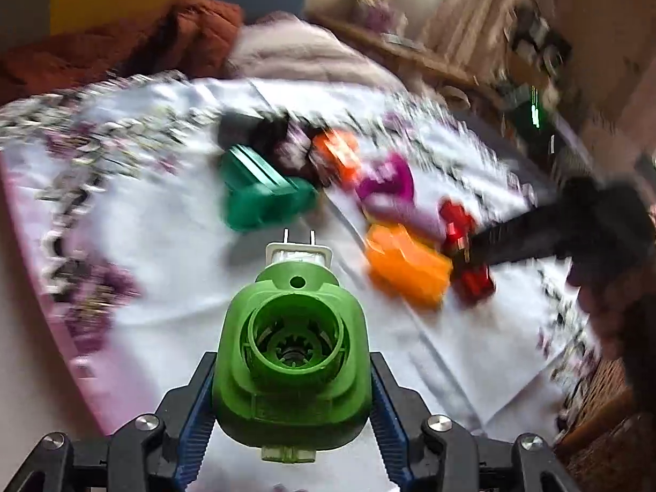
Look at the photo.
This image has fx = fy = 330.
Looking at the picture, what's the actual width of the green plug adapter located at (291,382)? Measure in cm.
5 cm
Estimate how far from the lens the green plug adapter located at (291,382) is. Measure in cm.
8 cm
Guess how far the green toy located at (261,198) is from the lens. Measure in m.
0.20 m
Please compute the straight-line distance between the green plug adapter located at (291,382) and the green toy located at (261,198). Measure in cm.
14 cm
